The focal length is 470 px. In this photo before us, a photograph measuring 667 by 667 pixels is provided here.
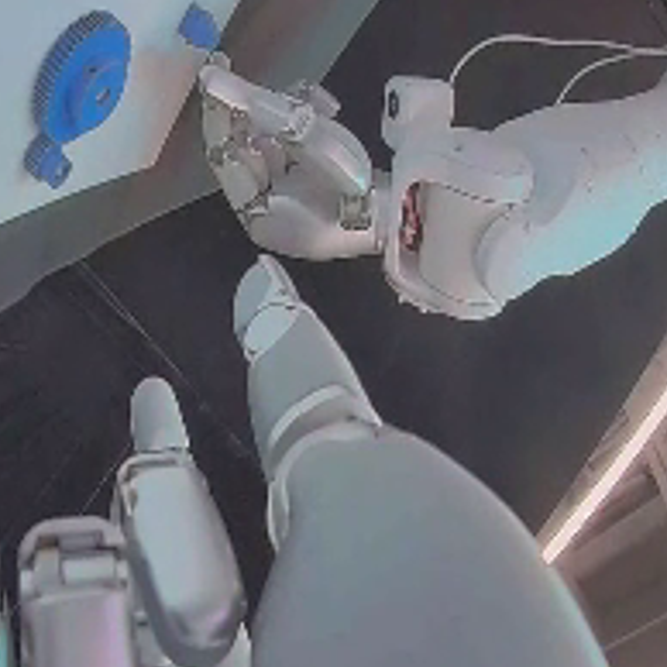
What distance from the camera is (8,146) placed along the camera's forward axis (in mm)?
208

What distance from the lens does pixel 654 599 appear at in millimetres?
2230

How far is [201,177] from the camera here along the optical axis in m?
0.562

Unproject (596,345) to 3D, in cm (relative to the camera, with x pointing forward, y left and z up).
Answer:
(124.8, -75.8, 0.4)

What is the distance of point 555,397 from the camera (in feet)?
4.170

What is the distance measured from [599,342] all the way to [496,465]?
0.422m

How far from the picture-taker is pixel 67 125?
22.2 cm

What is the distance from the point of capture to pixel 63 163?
235mm

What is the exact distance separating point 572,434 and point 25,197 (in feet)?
4.658

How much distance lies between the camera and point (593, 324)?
4.056ft

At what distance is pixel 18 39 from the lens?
0.171 metres

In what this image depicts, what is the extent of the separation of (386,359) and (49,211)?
995 mm

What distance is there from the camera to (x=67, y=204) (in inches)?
12.21

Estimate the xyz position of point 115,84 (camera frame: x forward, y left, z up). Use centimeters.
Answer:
(23.4, 11.6, 11.6)

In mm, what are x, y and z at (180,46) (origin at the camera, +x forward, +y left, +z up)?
(311, 104, 171)

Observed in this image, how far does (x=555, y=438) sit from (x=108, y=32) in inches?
54.43
